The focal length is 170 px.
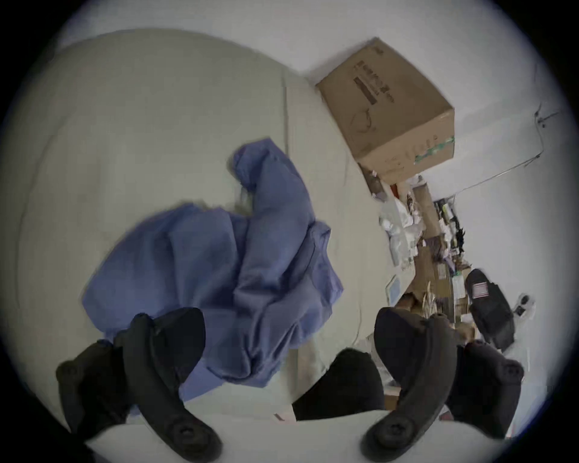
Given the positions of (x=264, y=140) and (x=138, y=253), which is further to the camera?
(x=264, y=140)

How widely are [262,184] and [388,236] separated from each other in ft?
2.012

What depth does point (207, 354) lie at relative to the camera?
0.497 ft

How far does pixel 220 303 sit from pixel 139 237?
126 mm

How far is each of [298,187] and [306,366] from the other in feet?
1.003

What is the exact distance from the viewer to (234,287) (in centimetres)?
19.9

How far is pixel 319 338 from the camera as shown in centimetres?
27.3

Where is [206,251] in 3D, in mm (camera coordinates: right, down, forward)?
(-101, 23, 191)

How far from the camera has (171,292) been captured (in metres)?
0.158

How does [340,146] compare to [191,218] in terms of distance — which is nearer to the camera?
[191,218]

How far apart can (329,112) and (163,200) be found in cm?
81.7

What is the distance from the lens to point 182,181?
0.651 feet

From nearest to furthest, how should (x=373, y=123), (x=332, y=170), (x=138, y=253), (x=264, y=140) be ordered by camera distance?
(x=138, y=253) → (x=264, y=140) → (x=332, y=170) → (x=373, y=123)

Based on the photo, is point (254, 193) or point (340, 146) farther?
point (340, 146)

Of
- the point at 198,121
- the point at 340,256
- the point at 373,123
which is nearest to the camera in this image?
the point at 198,121

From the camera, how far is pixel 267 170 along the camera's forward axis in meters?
0.269

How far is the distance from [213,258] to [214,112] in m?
0.271

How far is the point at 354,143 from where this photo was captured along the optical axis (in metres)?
0.661

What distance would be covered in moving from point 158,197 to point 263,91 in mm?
420

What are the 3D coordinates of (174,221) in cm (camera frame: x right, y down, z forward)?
(-14.1, -1.4, 17.9)

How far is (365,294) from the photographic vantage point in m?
0.416

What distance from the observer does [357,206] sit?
0.525m

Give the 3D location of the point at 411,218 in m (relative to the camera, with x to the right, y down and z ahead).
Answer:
(0.651, -0.077, 0.765)
